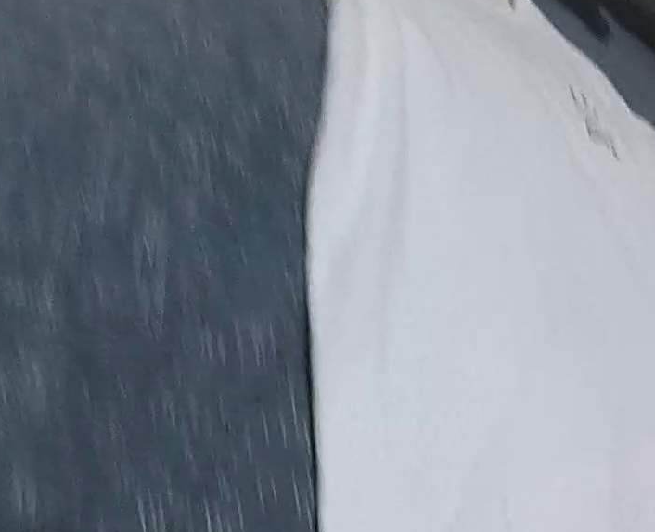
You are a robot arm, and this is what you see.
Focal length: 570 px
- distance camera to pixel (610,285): 37.7 centimeters
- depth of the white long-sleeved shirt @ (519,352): 27.3 centimeters
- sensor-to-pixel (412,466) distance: 20.1 centimeters
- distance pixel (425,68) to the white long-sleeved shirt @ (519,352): 20.6 centimeters
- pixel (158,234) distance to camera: 20.0 centimeters
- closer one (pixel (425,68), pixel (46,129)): pixel (46,129)
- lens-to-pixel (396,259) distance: 25.4 centimeters
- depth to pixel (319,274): 22.5 centimeters
